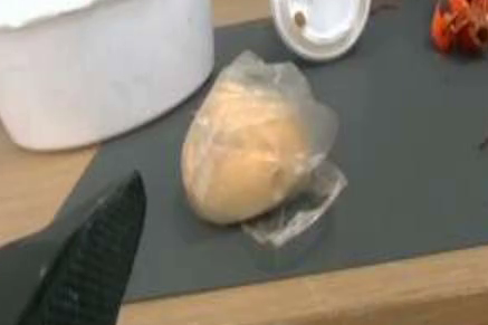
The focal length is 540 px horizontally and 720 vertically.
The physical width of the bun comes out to 0.07 m.
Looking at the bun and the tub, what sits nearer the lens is the bun.
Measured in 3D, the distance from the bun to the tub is 0.18 m.
